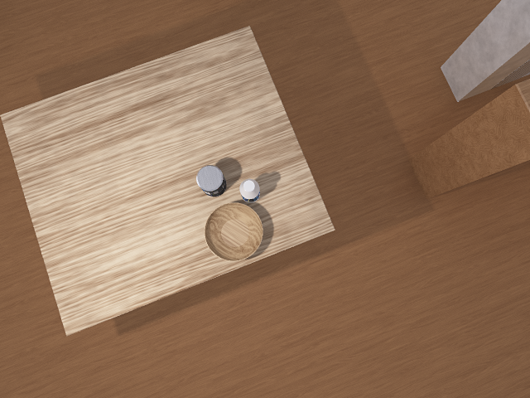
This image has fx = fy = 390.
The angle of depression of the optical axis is 81 degrees.
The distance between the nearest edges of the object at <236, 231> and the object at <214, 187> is 1.5 inches.
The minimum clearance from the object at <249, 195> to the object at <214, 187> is 1.9 inches.
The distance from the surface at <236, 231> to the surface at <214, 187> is 6.4 inches.
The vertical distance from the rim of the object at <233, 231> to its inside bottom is 2.2 inches.
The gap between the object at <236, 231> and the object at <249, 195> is 0.6 inches.
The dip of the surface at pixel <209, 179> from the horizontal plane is 0 degrees.
